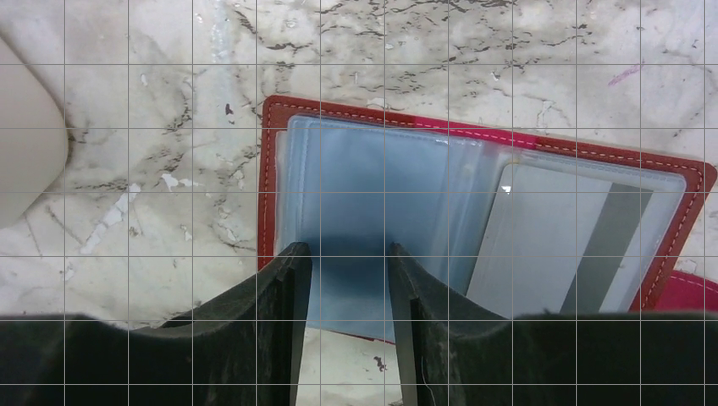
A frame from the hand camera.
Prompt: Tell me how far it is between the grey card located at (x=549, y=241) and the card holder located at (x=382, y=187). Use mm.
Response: 68 millimeters

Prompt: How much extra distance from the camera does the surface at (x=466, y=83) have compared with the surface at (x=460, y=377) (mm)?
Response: 76 millimeters

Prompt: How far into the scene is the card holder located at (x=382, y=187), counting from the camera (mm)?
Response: 145 millimeters

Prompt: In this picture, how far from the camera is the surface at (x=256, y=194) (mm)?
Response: 160 millimeters

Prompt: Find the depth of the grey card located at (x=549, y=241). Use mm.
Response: 142 millimeters

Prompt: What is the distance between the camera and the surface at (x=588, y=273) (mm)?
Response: 144 millimeters

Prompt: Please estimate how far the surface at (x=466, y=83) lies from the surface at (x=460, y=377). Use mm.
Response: 105 millimeters

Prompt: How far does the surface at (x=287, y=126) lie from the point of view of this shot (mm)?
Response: 144 millimeters

